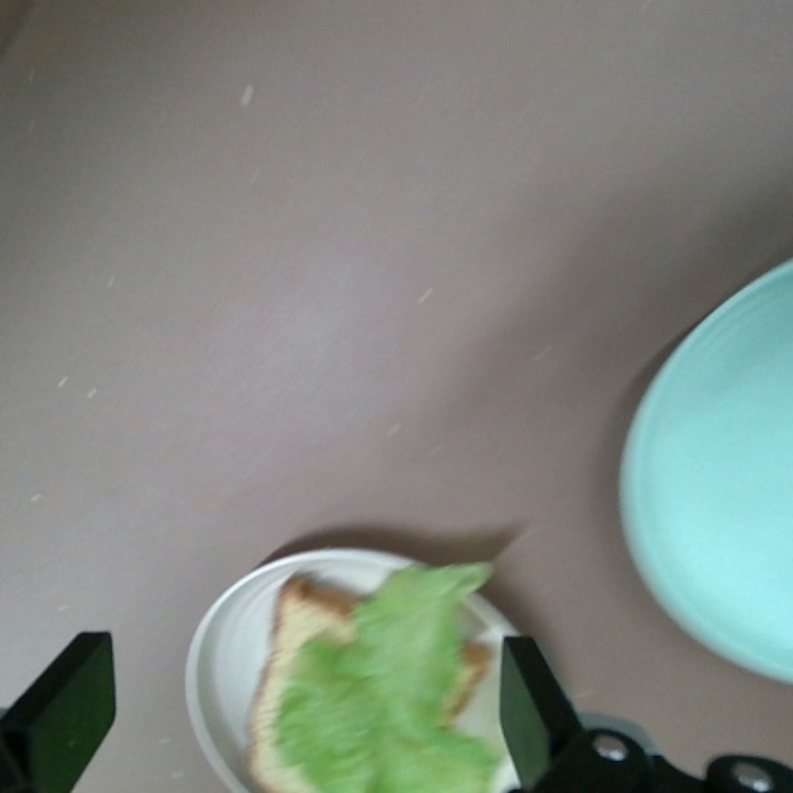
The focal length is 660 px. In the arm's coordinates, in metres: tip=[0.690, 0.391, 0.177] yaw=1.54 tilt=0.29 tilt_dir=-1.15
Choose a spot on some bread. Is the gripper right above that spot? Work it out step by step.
Bread: at (310, 608)
Where the gripper would land: (425, 445)
Offset right in the image ≈ -0.055 m
Offset up in the image ≈ -0.085 m
Image right, in the arm's axes = (cos(yaw), sin(yaw)) = (cos(1.54), sin(1.54)) = (0.031, 1.000)
Image up, in the arm's axes = (-sin(yaw), cos(yaw)) = (-1.000, 0.031)
Move = offset right * image right + offset up * image up = -0.055 * (0.031, 1.000) + (-0.085) * (-1.000, 0.031) = (0.083, -0.058) m
Goal = tip + move = (0.690, 0.391) + (0.083, -0.058) = (0.773, 0.333) m
Length of the move = sqrt(0.083^2 + (-0.058)^2) = 0.101 m
Lined up (within 0.02 m)? 0.101 >= 0.02, so no
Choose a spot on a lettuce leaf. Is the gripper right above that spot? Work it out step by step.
Lettuce leaf: at (363, 727)
Where the gripper would land: (425, 445)
Offset right in the image ≈ -0.022 m
Offset up in the image ≈ -0.135 m
Image right, in the arm's axes = (cos(yaw), sin(yaw)) = (cos(1.54), sin(1.54)) = (0.031, 1.000)
Image up, in the arm's axes = (-sin(yaw), cos(yaw)) = (-1.000, 0.031)
Move = offset right * image right + offset up * image up = -0.022 * (0.031, 1.000) + (-0.135) * (-1.000, 0.031) = (0.134, -0.026) m
Goal = tip + move = (0.690, 0.391) + (0.134, -0.026) = (0.824, 0.365) m
Length of the move = sqrt(0.134^2 + (-0.026)^2) = 0.136 m
Lined up (within 0.02 m)? 0.136 >= 0.02, so no
